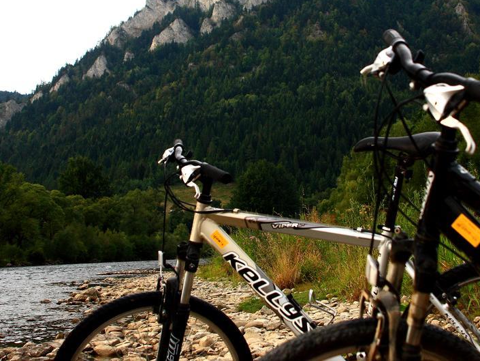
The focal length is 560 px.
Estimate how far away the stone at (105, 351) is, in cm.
308.0
